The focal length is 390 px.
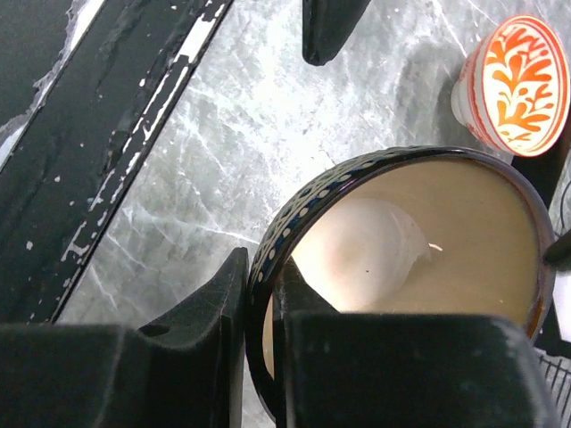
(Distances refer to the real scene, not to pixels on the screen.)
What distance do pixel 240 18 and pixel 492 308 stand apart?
0.238m

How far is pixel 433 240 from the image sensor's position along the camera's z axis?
167 mm

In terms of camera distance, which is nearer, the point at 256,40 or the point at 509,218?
the point at 509,218

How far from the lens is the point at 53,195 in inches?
8.79

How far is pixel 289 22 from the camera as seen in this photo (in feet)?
0.937

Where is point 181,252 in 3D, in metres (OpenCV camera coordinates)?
(-0.070, 0.026, 0.260)

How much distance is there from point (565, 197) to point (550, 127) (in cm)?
11.1

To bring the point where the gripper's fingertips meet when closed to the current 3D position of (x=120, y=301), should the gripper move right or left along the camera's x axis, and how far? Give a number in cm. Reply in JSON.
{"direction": "left", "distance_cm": 9.7}

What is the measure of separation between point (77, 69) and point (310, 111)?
0.523 ft

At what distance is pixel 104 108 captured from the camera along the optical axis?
0.233 metres

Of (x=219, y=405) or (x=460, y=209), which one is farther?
(x=460, y=209)

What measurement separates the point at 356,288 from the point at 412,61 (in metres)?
0.249

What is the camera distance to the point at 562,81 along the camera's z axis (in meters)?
0.345

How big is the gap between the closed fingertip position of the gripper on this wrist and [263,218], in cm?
13.7

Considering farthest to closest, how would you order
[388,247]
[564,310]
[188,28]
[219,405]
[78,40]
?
1. [564,310]
2. [188,28]
3. [78,40]
4. [388,247]
5. [219,405]

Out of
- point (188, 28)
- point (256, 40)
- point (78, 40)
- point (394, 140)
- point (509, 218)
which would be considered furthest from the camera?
point (394, 140)

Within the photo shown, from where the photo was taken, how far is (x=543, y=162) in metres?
0.346

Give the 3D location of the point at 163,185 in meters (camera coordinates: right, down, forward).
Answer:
(-0.080, -0.018, 0.253)

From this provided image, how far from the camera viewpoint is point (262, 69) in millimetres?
279

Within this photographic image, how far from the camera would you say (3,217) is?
0.212 metres

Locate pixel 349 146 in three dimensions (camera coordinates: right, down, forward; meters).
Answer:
(0.052, -0.055, 0.315)

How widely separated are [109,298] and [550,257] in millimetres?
233

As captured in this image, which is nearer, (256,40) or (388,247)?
(388,247)

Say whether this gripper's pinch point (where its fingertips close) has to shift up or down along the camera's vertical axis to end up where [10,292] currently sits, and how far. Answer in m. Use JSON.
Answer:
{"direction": "down", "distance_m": 0.027}

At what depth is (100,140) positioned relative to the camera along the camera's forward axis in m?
0.233

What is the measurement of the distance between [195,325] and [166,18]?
0.758ft

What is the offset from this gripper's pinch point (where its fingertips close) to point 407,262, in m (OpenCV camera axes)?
(0.062, 0.004, 0.023)
